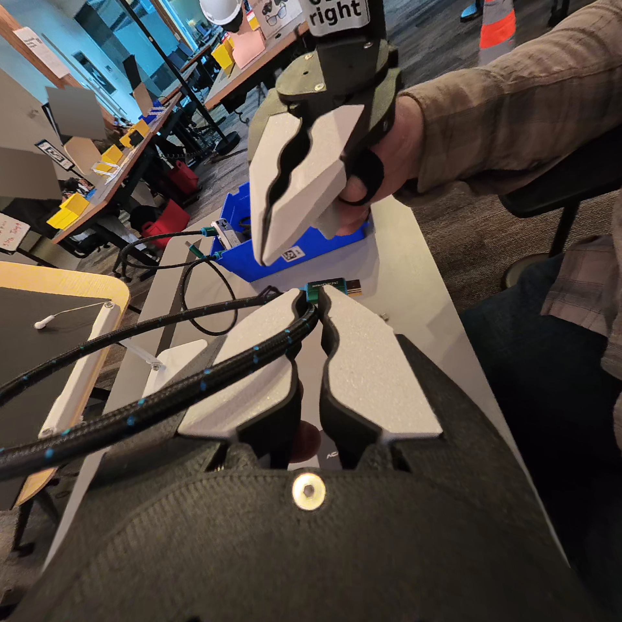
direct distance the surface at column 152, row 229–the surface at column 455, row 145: 117.1 inches.
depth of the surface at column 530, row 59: 8.6 inches.
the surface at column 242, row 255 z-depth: 19.0 inches.
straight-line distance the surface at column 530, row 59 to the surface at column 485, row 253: 39.6 inches.
